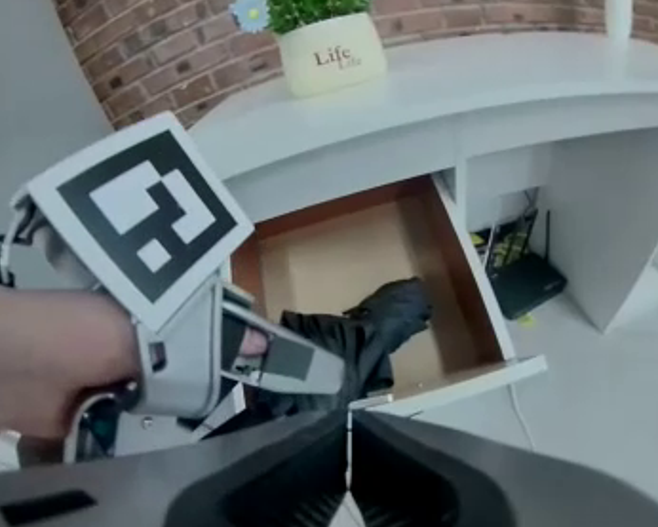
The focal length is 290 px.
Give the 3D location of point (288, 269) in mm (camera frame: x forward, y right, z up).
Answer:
(449, -64, -9)

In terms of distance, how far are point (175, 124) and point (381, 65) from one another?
290mm

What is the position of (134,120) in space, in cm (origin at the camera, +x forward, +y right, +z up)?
(66.9, -53.8, 38.8)

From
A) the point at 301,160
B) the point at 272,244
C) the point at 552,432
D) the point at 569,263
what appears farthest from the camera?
the point at 569,263

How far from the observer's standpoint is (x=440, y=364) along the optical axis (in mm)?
350

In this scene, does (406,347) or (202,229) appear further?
(406,347)

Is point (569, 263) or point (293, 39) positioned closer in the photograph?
point (293, 39)

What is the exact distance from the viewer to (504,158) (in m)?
0.715

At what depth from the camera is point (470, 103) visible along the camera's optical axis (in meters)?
0.192

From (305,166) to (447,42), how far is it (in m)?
0.546

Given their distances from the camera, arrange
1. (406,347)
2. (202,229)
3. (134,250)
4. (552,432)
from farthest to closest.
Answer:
(552,432) → (406,347) → (202,229) → (134,250)

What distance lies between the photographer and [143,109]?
0.656 metres

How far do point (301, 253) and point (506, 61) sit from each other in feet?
1.295

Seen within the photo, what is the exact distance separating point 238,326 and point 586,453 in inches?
33.42

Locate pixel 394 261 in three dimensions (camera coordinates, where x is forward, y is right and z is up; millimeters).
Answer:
(416, 96, 3)

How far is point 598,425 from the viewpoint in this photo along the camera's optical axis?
1.604ft

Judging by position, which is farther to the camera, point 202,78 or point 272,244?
point 202,78

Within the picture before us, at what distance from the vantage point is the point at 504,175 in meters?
0.752

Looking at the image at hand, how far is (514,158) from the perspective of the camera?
2.346ft

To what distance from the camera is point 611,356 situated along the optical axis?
58.3cm

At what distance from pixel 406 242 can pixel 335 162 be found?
197mm

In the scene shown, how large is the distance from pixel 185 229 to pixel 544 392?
0.876m

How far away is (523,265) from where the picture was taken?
0.874m
